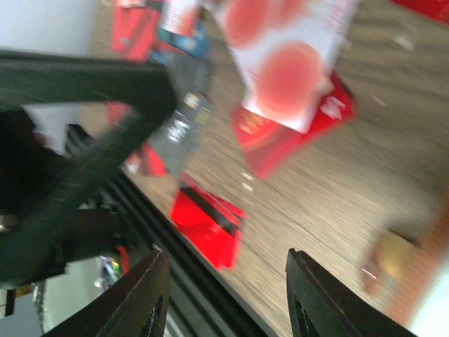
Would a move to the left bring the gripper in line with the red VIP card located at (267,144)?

No

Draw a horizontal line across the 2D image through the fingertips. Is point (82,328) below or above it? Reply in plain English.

In the 2D image, point (82,328) is below the fingertips.

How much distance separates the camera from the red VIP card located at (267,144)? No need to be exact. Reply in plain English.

Looks like 0.20 metres.

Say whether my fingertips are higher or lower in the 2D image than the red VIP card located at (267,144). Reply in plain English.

The fingertips are lower in the 2D image.

